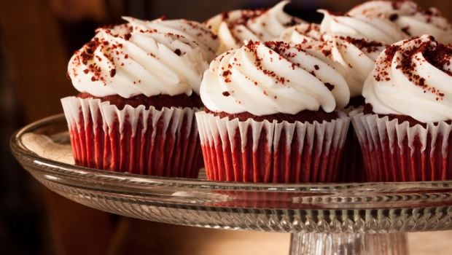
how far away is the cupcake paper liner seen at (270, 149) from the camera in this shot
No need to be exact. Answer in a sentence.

The camera is 51 centimeters from the cupcake paper liner seen at (270, 149).

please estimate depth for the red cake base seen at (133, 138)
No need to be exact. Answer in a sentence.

I'd estimate 54 centimeters.

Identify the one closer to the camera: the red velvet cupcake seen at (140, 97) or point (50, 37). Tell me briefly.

The red velvet cupcake seen at (140, 97), I think.

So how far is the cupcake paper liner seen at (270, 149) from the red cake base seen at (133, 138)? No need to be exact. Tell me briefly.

Just about 7 centimeters.

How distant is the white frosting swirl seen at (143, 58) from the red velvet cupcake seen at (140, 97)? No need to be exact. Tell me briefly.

Around 2 centimeters, point to point.

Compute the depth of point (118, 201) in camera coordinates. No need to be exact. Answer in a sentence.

Point (118, 201) sits about 48 centimeters away.

